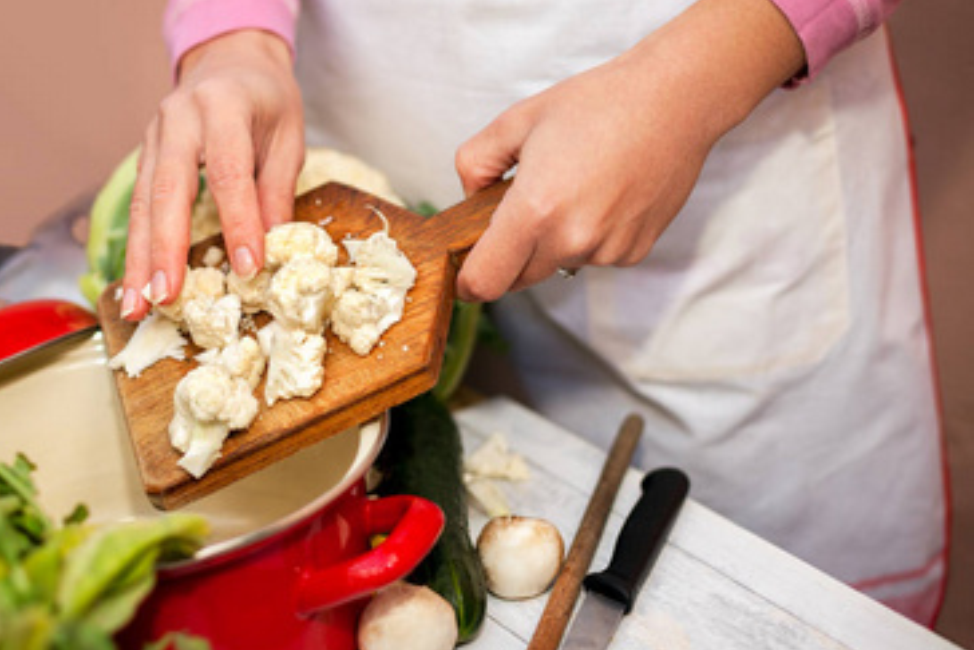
Let's figure out how wide the green zucchini seen at (442, 485) is.
Roughly 0.046 metres
how far away is the wooden cutting board seen at (346, 370) from the camera in this shot
Roughly 0.676 metres
Guess how far the green zucchini seen at (442, 485) is from the lens.
Roughly 0.745 metres
